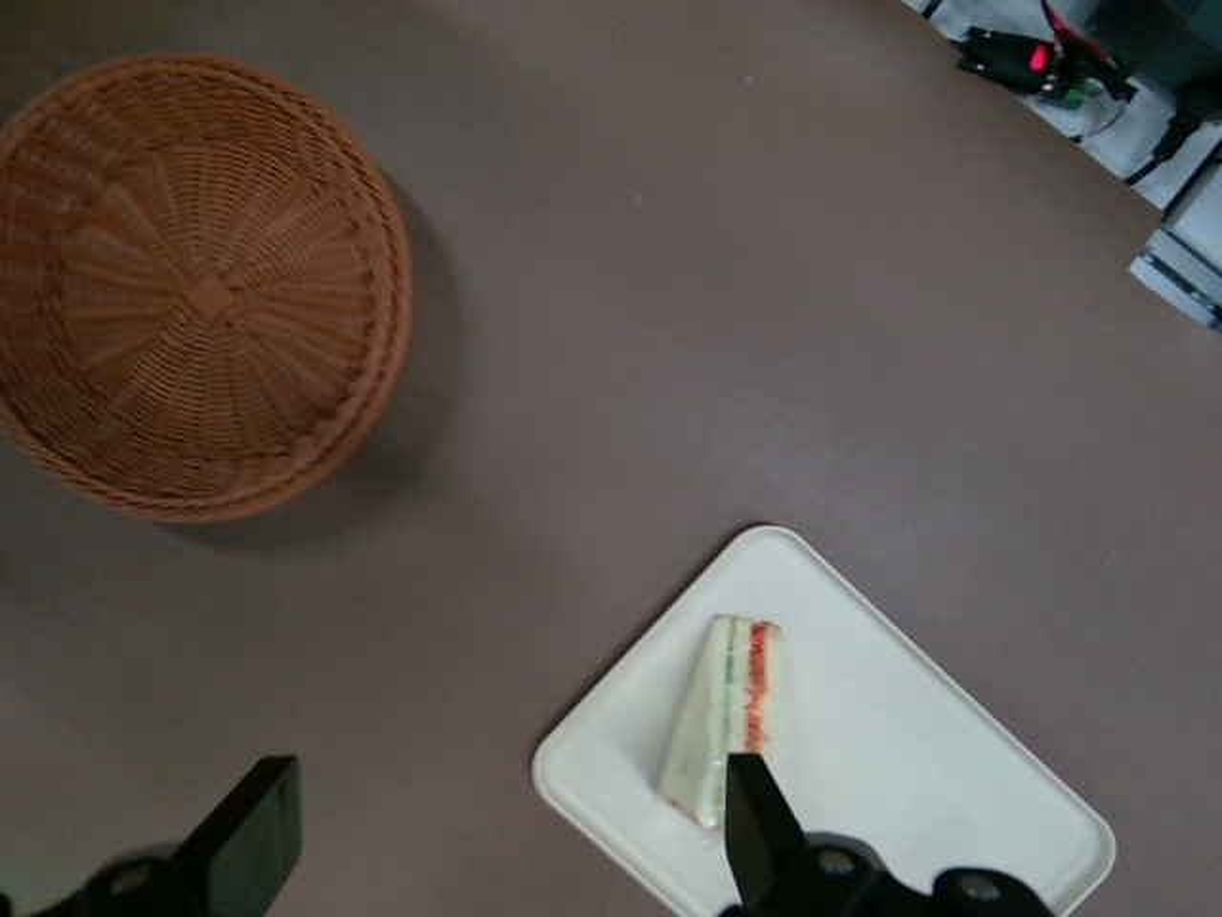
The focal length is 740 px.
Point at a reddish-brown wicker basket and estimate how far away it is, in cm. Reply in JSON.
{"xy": [205, 268], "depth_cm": 49.6}
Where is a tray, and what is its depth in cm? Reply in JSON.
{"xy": [892, 763], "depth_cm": 53.6}
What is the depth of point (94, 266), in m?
0.499
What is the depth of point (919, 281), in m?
0.516
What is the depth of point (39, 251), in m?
0.490
